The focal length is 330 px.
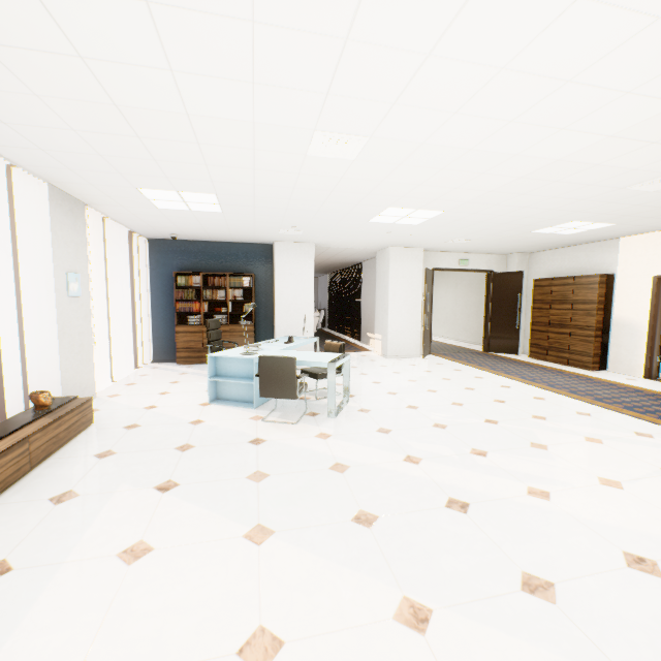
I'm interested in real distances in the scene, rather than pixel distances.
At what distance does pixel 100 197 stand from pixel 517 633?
6.21 m

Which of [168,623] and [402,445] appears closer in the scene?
[168,623]

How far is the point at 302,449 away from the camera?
348cm

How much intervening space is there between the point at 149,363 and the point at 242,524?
22.9ft

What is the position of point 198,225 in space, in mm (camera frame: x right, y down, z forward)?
(-2576, -2051, 6465)

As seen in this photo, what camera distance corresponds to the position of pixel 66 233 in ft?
14.8

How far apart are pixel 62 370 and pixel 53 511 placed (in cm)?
258

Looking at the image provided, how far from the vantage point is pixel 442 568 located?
1952 millimetres

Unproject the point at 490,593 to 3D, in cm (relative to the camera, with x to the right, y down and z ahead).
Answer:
(86, 142, 179)

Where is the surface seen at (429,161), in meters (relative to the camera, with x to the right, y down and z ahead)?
(1.02, -1.74, 3.41)

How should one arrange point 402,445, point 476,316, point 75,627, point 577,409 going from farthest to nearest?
point 476,316, point 577,409, point 402,445, point 75,627

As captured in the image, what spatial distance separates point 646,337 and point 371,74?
26.6 ft

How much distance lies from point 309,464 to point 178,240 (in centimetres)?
690

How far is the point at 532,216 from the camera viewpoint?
555 centimetres

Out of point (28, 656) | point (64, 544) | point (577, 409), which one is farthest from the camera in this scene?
point (577, 409)

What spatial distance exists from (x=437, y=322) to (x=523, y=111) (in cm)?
1274

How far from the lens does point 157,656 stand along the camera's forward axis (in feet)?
4.79

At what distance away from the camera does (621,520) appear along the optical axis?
2.40m

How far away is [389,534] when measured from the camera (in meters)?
2.23

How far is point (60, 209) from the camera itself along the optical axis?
438 centimetres

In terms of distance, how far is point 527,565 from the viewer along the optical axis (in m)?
1.98

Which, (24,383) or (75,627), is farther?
(24,383)

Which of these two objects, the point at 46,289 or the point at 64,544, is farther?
the point at 46,289
